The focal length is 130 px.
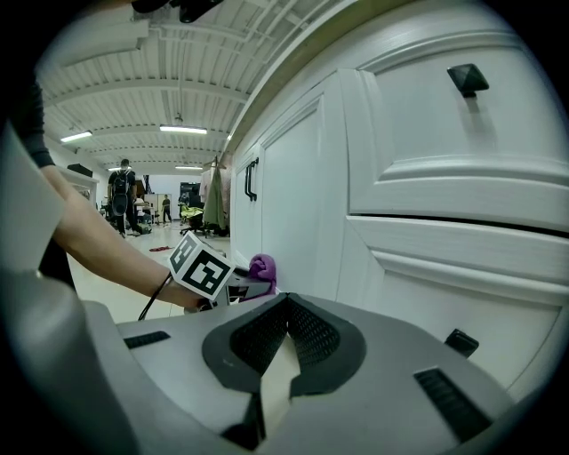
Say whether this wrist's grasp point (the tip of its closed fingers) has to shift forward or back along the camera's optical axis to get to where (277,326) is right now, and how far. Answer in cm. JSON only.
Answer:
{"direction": "back", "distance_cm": 2.1}

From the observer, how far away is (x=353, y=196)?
0.447ft

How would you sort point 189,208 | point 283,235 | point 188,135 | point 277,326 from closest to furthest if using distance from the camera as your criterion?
point 277,326 → point 283,235 → point 189,208 → point 188,135

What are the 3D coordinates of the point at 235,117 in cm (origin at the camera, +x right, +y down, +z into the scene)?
(-130.6, -274.0, 263.6)

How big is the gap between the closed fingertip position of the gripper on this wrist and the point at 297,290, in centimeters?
14.1

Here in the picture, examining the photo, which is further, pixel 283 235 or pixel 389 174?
pixel 283 235

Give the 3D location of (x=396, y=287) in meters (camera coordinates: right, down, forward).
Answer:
(0.104, 0.056, 0.102)

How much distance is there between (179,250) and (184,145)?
206.30 inches

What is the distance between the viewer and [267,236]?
1.057ft

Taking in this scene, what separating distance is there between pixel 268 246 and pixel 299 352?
252 millimetres

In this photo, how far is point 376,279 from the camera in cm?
11.6

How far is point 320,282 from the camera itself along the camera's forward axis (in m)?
0.182

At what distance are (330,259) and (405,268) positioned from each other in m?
0.088

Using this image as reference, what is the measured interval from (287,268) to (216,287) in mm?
132

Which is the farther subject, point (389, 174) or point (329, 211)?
point (329, 211)

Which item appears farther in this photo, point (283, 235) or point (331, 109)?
point (283, 235)

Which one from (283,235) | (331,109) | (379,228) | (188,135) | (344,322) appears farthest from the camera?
(188,135)

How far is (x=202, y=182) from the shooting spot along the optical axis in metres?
2.503

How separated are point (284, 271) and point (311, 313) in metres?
0.194

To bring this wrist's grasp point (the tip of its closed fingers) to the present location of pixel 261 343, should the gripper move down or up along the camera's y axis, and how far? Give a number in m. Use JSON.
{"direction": "down", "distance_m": 0.019}

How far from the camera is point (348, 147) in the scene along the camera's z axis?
0.438ft

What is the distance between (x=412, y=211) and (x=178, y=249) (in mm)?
291

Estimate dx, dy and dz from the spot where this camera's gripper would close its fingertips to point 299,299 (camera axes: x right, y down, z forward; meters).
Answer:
(0.015, -0.001, -0.015)

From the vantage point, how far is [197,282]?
15.6 cm

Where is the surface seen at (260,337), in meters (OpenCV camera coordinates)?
(-0.017, 0.067, 0.068)

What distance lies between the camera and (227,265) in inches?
7.29

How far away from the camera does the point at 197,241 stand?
16.8 cm
